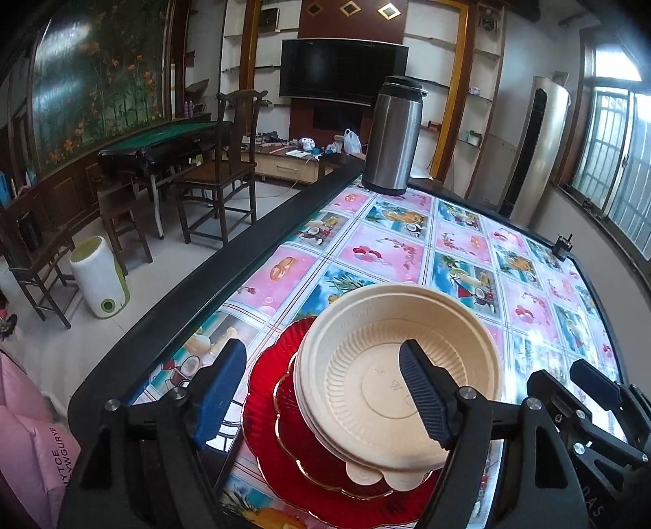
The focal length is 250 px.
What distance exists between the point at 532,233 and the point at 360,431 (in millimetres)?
813

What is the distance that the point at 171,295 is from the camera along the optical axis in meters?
0.284

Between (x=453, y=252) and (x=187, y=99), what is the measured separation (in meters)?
3.567

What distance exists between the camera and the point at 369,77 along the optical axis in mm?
1725

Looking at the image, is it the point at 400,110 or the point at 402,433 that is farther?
the point at 400,110

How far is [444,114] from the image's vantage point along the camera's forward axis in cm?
172.7

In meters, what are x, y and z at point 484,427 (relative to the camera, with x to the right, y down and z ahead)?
(0.048, 0.045, 0.053)

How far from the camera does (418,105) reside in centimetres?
46.2

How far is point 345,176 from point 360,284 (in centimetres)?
43.6

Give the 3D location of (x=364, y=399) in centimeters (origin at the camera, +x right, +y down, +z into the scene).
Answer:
(3.2, 9.5, 17.5)

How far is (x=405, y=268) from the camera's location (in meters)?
0.378

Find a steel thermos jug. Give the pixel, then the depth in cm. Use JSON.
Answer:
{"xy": [391, 134], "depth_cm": 51.7}

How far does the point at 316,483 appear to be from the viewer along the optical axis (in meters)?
0.134

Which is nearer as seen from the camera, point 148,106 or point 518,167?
point 518,167

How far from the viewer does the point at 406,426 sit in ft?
0.508

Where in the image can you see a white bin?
[98,281]

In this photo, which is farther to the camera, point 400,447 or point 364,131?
point 364,131

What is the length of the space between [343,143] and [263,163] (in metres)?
0.827

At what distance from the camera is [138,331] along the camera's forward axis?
0.235 meters

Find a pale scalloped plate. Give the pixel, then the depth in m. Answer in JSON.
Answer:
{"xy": [405, 479], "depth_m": 0.096}
